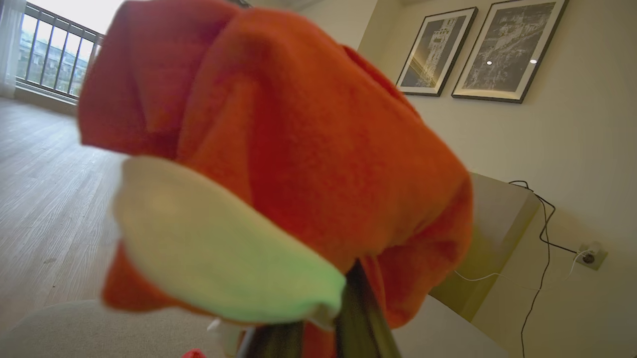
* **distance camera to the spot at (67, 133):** 1.97 m
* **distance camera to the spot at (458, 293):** 1.02 m
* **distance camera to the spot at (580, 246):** 0.97 m
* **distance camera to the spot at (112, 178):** 1.53 m
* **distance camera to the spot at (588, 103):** 1.04 m
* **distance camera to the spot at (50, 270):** 0.75 m
